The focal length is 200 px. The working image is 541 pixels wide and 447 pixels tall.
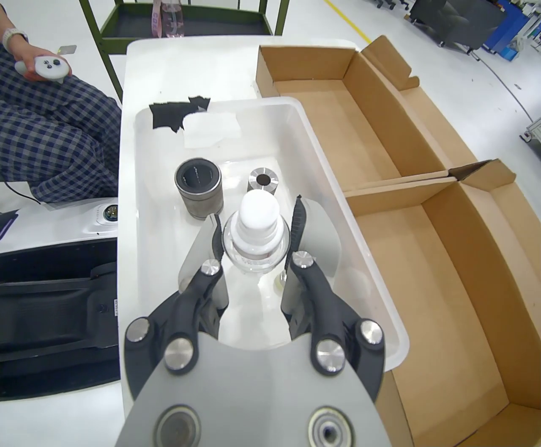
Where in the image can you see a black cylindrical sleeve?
(198, 186)

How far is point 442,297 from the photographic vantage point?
269 mm

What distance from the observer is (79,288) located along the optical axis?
0.497m

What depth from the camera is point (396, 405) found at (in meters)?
0.178

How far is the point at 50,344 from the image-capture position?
424mm

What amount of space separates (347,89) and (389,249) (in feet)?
1.204

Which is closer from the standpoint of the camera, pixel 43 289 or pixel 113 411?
pixel 113 411

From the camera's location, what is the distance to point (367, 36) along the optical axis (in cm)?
203.0

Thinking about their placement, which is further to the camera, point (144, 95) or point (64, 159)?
point (64, 159)

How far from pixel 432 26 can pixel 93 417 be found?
4.457 metres

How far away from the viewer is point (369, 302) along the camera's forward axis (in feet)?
0.584

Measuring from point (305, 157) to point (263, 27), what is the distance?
1010mm

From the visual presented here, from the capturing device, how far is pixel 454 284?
0.279 metres

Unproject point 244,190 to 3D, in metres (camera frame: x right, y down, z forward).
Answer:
(-0.027, -0.037, 0.305)

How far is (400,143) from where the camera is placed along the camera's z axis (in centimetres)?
34.3

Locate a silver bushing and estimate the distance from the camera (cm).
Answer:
(262, 180), 26.3 cm

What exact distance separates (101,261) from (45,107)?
0.412 meters

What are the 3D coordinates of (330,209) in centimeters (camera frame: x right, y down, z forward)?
(7.2, -0.6, 21.4)

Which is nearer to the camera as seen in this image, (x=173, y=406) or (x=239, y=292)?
(x=173, y=406)
